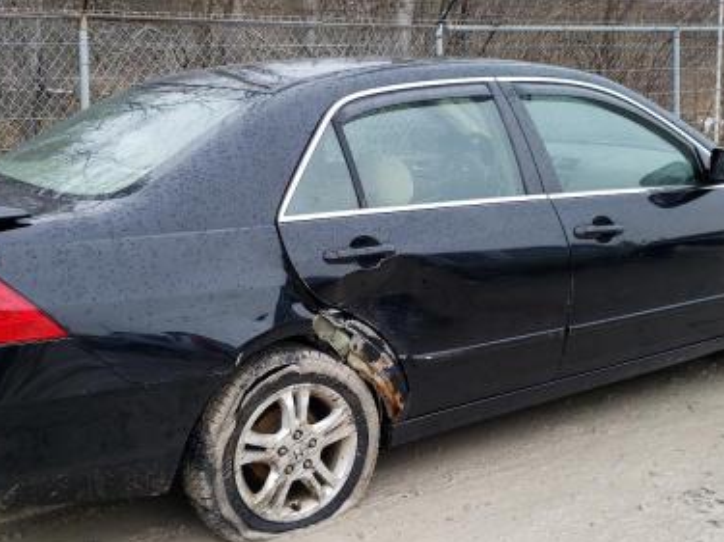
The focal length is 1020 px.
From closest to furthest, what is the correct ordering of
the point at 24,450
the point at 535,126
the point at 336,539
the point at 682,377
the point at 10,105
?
the point at 24,450
the point at 336,539
the point at 535,126
the point at 682,377
the point at 10,105

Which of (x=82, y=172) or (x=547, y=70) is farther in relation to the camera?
(x=547, y=70)

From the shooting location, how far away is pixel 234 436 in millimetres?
3213

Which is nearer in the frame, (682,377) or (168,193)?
(168,193)

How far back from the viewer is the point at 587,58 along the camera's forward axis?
995 centimetres

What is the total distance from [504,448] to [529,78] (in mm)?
1507

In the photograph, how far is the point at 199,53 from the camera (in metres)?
7.73

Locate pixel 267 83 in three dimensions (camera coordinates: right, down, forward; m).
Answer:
(-0.34, -0.67, 3.70)

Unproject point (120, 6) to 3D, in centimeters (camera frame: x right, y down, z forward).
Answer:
(-198, -217, 844)

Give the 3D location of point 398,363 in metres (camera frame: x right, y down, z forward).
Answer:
(0.13, 0.32, 3.56)

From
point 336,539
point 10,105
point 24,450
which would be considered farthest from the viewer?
point 10,105

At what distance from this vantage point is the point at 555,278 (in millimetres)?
3914

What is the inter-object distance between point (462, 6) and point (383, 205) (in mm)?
6655

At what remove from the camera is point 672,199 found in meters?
4.37

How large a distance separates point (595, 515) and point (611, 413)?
1054 mm

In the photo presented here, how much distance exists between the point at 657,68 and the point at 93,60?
5.77 metres

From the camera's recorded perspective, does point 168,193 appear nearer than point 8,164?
Yes

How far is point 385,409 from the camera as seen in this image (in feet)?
11.9

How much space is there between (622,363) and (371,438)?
1.29m

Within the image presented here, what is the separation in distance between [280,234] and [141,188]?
46 centimetres

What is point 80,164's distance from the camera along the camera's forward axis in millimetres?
3518

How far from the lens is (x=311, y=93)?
11.8 ft

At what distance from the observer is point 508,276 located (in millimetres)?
3782
